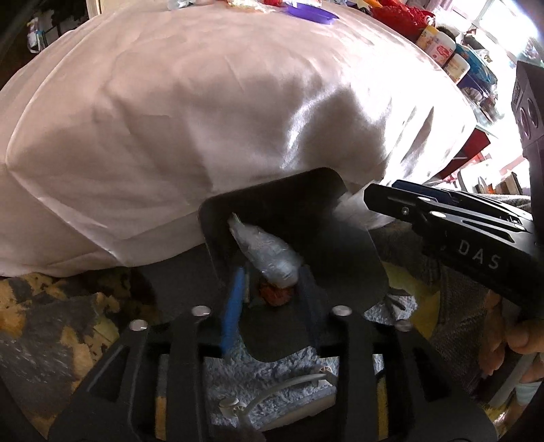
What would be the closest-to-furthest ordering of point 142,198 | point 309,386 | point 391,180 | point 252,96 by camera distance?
1. point 252,96
2. point 142,198
3. point 391,180
4. point 309,386

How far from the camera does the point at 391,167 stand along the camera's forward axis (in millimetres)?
244

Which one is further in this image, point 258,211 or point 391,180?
point 391,180

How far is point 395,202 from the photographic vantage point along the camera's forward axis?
10.9cm

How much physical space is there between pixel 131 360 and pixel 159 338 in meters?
0.016

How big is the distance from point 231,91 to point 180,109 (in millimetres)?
33

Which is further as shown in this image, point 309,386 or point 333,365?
point 333,365

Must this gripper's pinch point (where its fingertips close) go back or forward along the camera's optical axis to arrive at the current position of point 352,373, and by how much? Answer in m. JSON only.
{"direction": "back", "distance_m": 0.084}

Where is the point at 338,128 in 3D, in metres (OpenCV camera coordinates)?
(0.058, -0.079, 0.167)

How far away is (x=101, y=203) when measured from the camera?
0.145 meters

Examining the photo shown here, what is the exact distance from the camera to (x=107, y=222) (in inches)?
6.74

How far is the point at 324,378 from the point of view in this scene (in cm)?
31.7

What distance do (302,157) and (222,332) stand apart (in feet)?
0.608

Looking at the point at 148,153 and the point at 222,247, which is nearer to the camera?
the point at 148,153

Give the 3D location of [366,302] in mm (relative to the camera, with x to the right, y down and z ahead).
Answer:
(113, 101, 222)

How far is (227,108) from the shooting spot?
117mm

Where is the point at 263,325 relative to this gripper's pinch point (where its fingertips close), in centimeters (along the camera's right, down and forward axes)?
(-0.9, 7.4, 6.4)

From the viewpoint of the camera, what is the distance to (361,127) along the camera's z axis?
167 millimetres

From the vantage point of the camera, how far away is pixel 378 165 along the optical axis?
0.232 meters

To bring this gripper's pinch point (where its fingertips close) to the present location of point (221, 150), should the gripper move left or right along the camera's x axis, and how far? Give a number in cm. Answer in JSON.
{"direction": "left", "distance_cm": 4.0}

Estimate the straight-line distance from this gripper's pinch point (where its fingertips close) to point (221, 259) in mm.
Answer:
92

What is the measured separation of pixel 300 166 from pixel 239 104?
0.129 meters

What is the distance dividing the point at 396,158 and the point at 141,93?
0.891 ft

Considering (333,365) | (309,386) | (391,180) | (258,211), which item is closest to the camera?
(258,211)

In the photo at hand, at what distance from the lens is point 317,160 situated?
0.232 metres

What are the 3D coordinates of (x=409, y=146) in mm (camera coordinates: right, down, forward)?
(171, -91, 211)

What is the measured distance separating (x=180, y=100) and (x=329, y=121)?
116 mm
